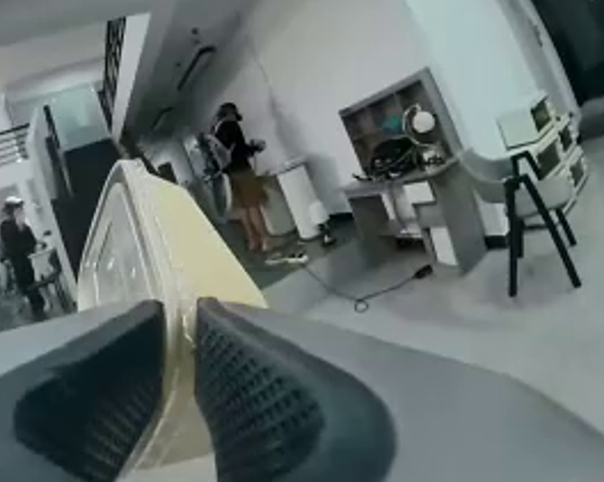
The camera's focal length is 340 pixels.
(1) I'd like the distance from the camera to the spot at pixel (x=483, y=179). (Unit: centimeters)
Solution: From the viewpoint of this photo, the spot at pixel (x=483, y=179) is 199.4 cm away.
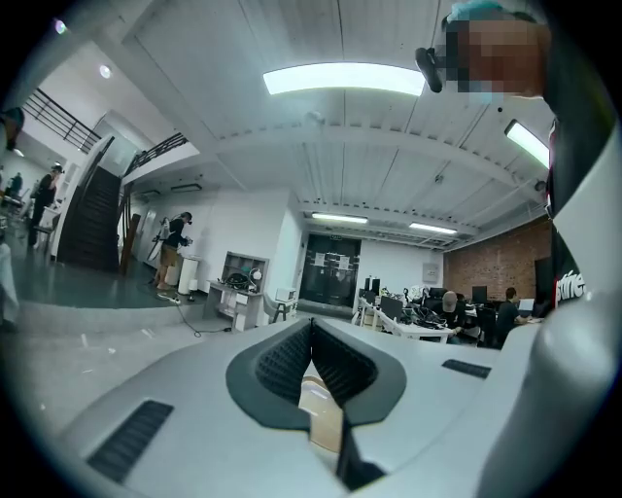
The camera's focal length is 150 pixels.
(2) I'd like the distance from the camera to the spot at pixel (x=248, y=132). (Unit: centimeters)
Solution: From the viewpoint of this photo, the spot at pixel (x=248, y=132) is 179.9 cm away.
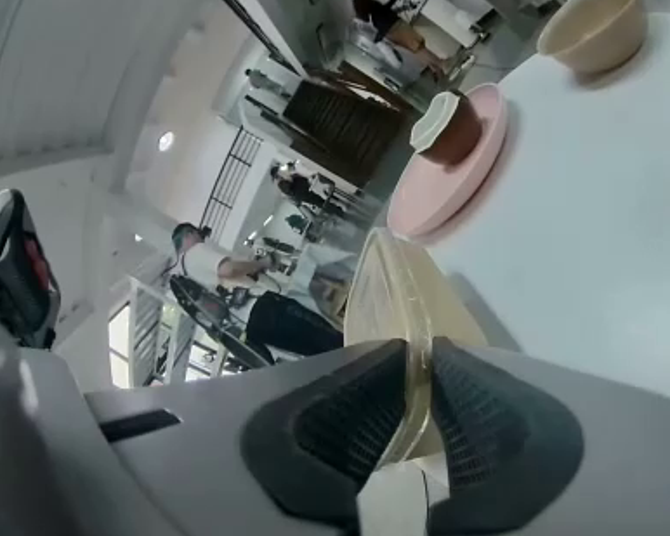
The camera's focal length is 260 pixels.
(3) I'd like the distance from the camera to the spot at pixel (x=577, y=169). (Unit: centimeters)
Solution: From the viewpoint of this photo, the spot at pixel (x=577, y=169) is 13.2 cm away.
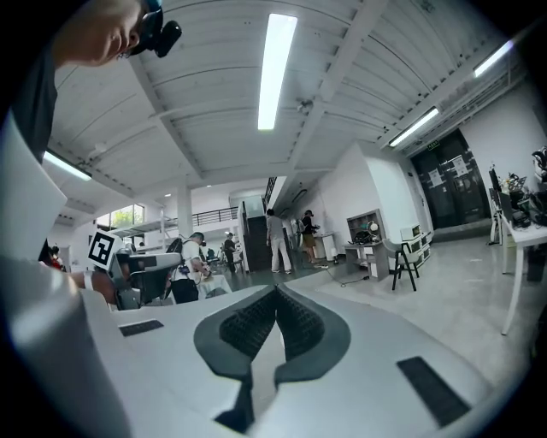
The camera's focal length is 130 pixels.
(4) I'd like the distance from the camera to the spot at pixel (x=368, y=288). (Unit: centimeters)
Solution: From the viewpoint of this photo, the spot at pixel (x=368, y=288) is 195.2 cm away.
